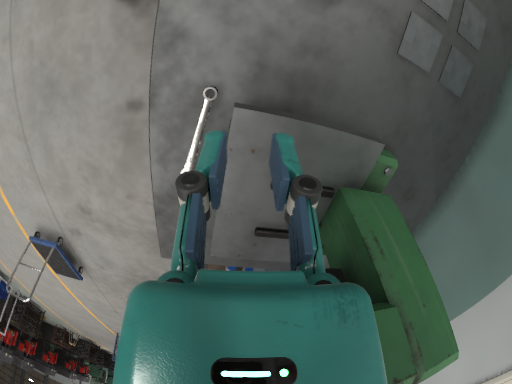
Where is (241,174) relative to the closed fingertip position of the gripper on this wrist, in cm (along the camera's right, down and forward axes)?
(-1.6, -0.6, 17.9)

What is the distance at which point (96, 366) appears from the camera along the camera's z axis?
859.5 centimetres

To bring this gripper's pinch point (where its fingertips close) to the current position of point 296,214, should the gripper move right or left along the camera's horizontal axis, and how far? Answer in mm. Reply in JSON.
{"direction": "right", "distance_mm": 22}

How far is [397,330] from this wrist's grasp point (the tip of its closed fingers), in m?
0.205

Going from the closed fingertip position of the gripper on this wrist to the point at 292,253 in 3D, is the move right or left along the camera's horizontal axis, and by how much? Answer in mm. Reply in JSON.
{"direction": "right", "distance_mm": 20}

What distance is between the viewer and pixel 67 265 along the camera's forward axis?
188.6cm

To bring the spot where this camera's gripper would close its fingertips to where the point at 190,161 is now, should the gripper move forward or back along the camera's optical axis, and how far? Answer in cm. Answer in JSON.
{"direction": "forward", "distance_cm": 23.4}

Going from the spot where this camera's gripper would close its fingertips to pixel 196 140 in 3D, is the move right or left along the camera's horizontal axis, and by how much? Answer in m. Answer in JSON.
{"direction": "left", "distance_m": 0.089}

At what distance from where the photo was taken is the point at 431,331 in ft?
0.516

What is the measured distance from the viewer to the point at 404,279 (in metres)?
0.209

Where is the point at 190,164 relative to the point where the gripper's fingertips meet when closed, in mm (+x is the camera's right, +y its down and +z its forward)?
(-106, -28, 238)

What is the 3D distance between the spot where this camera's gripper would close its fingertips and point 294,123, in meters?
0.157

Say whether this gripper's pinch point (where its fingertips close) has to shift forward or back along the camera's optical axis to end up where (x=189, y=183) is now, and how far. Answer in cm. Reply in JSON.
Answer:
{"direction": "back", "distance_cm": 3.7}

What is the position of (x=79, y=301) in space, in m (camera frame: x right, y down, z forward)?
(-3.371, 2.091, 3.075)

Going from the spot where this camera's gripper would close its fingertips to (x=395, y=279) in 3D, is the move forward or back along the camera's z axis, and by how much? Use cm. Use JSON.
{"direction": "forward", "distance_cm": 7.2}

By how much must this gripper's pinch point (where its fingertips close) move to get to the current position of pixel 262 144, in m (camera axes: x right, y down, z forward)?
(0.013, -0.042, 0.150)

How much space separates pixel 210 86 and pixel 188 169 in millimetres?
150

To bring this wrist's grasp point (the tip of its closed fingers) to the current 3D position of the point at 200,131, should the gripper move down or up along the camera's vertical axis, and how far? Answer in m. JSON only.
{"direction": "up", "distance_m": 0.074}
